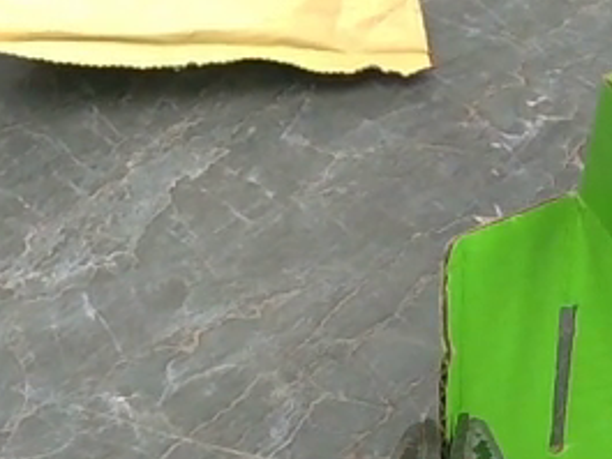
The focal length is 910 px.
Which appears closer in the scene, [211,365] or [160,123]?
[211,365]

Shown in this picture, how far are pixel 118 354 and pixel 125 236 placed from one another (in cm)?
5.1

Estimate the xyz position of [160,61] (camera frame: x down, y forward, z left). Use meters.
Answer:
(-0.062, 0.358, 0.052)

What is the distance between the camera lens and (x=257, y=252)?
328 millimetres

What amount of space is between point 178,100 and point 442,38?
11.8 centimetres

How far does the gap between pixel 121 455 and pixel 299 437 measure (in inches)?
2.06

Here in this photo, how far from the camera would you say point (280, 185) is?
0.350 metres

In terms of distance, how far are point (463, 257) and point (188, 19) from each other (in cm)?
25.0

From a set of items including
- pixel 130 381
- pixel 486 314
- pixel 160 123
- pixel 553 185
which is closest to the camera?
pixel 486 314

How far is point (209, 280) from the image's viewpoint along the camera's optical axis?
320mm

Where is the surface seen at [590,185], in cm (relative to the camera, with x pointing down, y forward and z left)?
(-0.7, 14.3, -4.6)

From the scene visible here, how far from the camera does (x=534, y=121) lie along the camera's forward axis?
1.209 feet

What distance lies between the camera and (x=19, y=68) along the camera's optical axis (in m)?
0.402

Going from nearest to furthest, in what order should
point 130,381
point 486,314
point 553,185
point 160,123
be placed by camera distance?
1. point 486,314
2. point 130,381
3. point 553,185
4. point 160,123

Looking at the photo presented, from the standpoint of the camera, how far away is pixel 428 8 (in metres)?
0.423

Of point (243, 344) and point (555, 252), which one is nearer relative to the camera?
point (555, 252)

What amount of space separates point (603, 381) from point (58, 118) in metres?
0.270

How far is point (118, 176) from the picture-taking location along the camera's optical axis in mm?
356

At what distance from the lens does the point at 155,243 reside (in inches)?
13.09

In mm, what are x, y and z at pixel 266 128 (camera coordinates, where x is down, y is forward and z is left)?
(-39, 372, 14)

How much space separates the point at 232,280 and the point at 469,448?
19.8cm

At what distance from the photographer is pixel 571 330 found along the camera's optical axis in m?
0.159

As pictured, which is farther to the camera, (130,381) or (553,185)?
(553,185)
